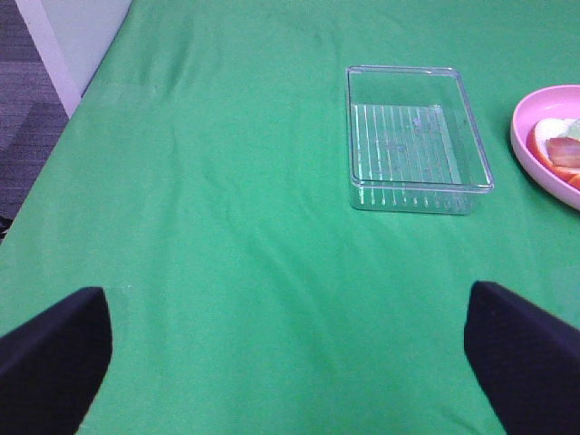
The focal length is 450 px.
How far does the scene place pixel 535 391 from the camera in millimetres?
93

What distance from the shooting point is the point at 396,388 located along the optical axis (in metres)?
0.349

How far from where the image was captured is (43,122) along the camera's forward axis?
1.641m

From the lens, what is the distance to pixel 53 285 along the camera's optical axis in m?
0.398

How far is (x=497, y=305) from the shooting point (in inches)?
4.15

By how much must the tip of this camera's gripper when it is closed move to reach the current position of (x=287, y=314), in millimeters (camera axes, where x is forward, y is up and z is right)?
(264, -69, 0)

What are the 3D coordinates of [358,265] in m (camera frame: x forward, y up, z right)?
(0.417, -0.063, 0.065)

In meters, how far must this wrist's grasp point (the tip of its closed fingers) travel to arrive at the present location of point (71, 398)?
0.054

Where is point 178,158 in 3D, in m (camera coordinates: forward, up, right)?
(0.502, 0.044, -0.124)

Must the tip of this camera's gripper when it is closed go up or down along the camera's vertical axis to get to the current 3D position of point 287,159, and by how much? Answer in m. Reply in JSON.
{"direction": "up", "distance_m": 0.075}

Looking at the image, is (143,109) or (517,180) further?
(143,109)

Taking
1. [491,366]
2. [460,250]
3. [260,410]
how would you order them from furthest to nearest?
[460,250]
[260,410]
[491,366]

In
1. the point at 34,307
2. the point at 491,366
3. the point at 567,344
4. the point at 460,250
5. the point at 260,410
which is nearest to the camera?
the point at 567,344

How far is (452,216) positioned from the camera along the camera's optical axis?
45.8cm

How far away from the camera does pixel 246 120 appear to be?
0.546m

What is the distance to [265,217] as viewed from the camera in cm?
45.1

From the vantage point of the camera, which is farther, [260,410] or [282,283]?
[282,283]

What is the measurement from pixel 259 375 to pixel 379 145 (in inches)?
11.49

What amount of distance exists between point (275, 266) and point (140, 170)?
192 mm

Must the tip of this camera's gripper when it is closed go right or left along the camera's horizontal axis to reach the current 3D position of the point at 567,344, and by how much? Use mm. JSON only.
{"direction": "right", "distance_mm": 53}

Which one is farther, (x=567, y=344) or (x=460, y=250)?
(x=460, y=250)

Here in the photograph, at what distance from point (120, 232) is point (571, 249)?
1.426 feet

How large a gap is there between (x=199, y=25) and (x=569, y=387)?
0.692 m

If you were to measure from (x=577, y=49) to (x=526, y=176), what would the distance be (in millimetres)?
300

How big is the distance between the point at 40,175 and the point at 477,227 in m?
0.457

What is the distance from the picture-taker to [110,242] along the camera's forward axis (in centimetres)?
42.8

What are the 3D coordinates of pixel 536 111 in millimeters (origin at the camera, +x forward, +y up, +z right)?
(545, 105, 300)
